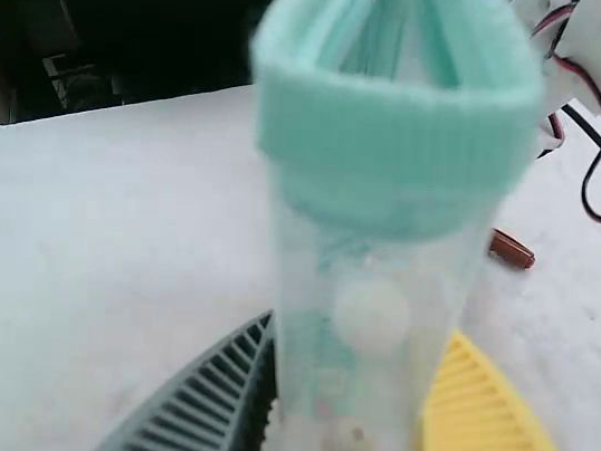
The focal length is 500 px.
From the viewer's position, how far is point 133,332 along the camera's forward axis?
0.290 m

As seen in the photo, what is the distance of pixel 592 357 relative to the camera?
253mm

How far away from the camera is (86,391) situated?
26.6 centimetres

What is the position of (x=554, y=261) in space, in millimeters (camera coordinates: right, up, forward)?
(153, -22, 300)

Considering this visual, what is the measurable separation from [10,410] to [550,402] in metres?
0.271

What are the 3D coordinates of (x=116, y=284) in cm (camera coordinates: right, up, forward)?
(-11.4, -3.6, 31.7)

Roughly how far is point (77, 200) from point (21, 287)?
0.267 ft

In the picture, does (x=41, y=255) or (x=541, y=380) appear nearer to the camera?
(x=541, y=380)

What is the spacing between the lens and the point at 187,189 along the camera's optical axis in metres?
0.376

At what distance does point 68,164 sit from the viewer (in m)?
0.412

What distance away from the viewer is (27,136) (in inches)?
17.59

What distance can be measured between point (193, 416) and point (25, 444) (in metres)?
0.205

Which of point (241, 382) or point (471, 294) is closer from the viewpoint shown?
point (241, 382)

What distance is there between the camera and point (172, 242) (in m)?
0.338

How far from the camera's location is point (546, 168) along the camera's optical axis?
0.363 meters

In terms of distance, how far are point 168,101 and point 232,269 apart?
0.724 feet

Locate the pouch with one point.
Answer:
[365, 305]
